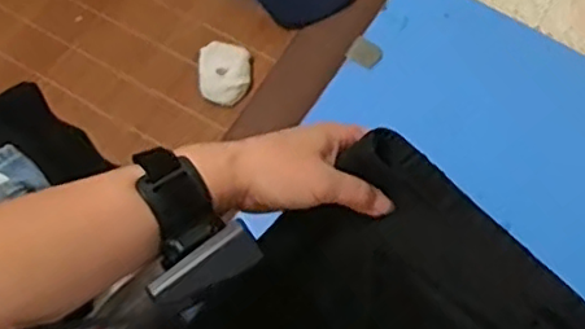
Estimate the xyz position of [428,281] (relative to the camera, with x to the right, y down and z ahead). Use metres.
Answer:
(0.098, 0.083, 0.525)

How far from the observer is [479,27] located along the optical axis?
710mm

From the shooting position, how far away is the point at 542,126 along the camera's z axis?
2.351ft

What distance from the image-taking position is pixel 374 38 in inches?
27.60

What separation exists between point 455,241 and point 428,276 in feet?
0.110

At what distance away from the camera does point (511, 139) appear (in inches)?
28.28

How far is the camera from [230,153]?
18.32 inches

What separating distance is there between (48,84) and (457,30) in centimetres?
67.0

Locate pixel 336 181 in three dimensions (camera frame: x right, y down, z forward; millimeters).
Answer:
(29, 10, 474)

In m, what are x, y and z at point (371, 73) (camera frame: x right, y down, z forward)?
(0.078, -0.089, 0.700)

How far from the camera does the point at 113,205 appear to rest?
44.1cm

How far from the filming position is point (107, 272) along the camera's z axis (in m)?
0.440

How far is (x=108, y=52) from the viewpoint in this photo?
3.731 feet

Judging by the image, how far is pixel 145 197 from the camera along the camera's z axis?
1.463ft
